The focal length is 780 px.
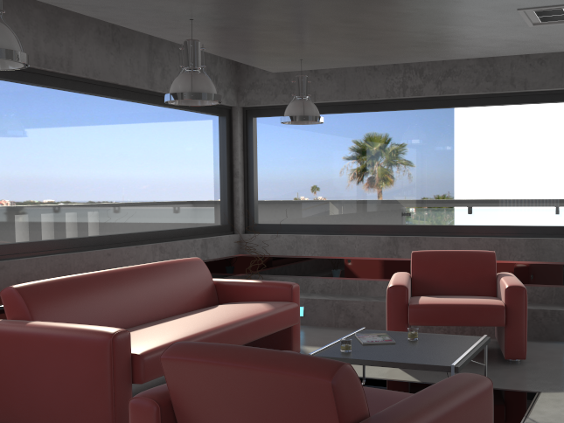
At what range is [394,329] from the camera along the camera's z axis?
21.4ft

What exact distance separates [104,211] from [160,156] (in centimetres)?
105

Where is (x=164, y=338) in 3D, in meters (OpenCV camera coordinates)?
(-0.76, 0.83, 5.07)

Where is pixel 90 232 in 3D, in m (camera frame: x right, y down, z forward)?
(-1.70, 0.19, 7.06)

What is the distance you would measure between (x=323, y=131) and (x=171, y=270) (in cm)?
309

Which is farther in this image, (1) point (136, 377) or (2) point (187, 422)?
(1) point (136, 377)

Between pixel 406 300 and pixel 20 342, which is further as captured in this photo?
pixel 406 300

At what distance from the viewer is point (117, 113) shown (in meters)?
7.41

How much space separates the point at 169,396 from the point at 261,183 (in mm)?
6257

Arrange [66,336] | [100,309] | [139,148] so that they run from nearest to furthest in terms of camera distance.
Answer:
[66,336] < [100,309] < [139,148]

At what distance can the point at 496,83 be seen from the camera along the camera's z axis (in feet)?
25.7

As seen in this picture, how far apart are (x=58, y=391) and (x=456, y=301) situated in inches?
131

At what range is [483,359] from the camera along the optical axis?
21.5ft

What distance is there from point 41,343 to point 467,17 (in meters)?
3.47

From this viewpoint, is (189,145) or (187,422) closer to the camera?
(187,422)

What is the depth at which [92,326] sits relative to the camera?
4693mm

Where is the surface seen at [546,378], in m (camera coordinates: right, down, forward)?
(2.04, 1.29, 5.82)

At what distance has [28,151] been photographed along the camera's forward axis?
6.40m

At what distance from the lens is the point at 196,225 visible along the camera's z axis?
8620 mm

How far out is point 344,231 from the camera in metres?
8.76

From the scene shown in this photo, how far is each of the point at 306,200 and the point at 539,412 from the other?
454cm

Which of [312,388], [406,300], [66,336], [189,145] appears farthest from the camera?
[189,145]

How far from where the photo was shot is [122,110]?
749 cm
